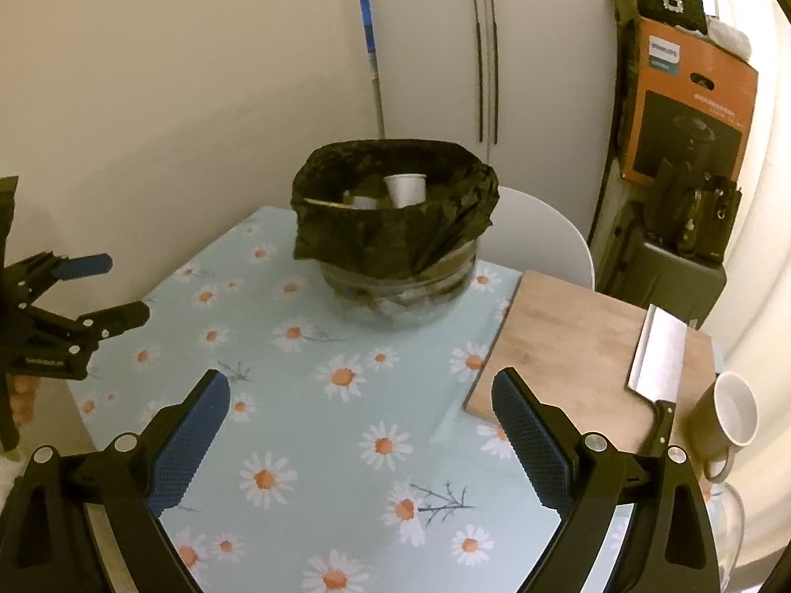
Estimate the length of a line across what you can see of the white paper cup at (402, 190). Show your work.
Physical span ~ 5.4 cm
Edge pixels: (388, 192), (425, 187)
Span in the image = sqrt((425 - 388)**2 + (192 - 187)**2) = 37 px
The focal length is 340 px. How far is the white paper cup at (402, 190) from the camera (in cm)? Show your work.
Depth = focal length * physical span / span in the image = 340 * 5.4 / 37 = 49.6 cm
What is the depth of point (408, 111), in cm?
133.6
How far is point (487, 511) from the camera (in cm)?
24.8
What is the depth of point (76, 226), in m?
0.445
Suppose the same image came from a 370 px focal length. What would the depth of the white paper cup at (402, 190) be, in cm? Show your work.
Depth = focal length * physical span / span in the image = 370 * 5.4 / 37 = 54.0 cm
